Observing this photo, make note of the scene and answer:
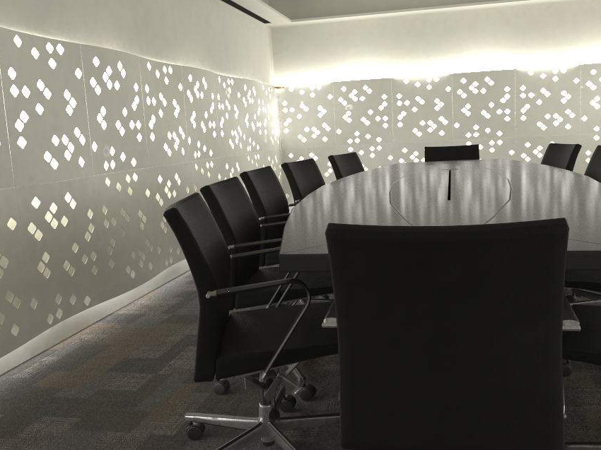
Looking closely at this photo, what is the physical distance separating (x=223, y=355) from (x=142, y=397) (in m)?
0.85

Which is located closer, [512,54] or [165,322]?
[165,322]

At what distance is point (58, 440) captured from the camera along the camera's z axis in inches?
79.0

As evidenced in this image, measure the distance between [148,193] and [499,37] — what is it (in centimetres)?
399

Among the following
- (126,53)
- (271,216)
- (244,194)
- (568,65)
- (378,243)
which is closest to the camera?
(378,243)

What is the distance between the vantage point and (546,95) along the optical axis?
19.9 feet

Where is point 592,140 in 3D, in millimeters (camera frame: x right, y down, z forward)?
(2799, -812, 5911)

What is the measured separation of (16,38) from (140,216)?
1.31 m

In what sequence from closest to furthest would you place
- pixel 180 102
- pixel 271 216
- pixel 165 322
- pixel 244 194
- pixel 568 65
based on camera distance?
pixel 244 194, pixel 271 216, pixel 165 322, pixel 180 102, pixel 568 65

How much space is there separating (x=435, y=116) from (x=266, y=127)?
1.68m

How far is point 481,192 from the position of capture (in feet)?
7.78

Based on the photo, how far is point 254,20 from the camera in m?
6.03

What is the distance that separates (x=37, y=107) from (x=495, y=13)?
15.4 ft

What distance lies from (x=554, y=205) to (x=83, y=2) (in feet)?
8.42

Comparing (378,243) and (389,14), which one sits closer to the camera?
(378,243)

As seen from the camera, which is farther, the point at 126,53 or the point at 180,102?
the point at 180,102

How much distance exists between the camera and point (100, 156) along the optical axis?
328cm

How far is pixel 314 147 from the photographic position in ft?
21.4

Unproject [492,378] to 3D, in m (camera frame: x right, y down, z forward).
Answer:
(0.35, 0.28, 1.13)

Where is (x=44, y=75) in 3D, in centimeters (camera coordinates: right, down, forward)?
(-115, -67, 285)

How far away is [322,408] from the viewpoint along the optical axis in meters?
2.11

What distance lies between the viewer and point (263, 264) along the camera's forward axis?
2.93 meters

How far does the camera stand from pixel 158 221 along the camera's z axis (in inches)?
153
